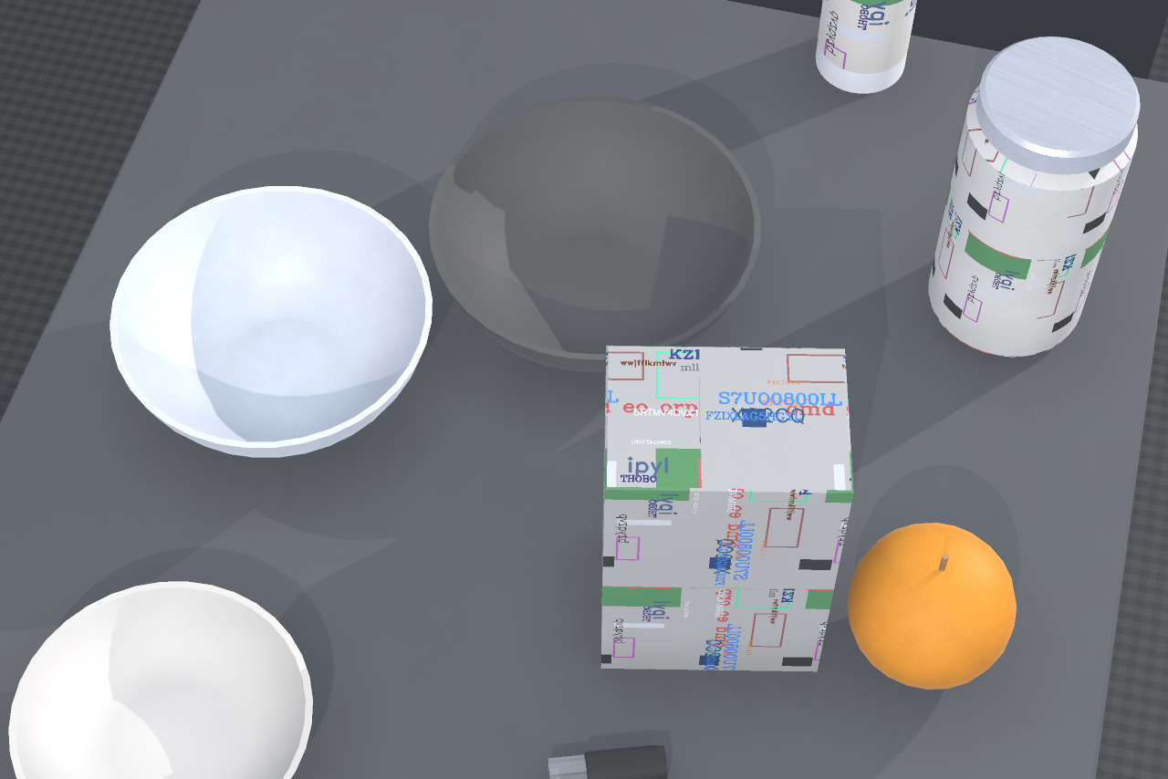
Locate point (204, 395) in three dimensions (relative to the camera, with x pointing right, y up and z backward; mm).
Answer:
(-172, -3, -1002)

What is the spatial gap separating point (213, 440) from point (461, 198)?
0.571ft

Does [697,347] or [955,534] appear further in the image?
[955,534]

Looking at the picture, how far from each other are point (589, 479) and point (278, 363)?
0.509 ft

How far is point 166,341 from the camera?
100.3 cm

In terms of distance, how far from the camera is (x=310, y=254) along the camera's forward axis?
1027 millimetres

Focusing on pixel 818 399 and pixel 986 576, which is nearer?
pixel 818 399

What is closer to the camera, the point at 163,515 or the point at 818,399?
the point at 818,399

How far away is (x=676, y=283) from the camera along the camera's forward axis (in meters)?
1.037

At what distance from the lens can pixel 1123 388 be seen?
1.012 meters

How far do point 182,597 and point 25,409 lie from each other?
5.59 inches

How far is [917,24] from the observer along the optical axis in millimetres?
1497

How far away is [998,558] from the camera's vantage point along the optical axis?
2.965 ft

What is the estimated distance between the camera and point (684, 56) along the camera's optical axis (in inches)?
44.20

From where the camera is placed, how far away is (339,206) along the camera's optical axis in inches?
39.79

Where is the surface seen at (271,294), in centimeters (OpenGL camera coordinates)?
(-14.6, 4.5, -103.1)

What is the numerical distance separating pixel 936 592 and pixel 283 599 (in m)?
0.280

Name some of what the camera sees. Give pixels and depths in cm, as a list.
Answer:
- jar (1033,194): 91.6 cm
- box (723,505): 81.7 cm
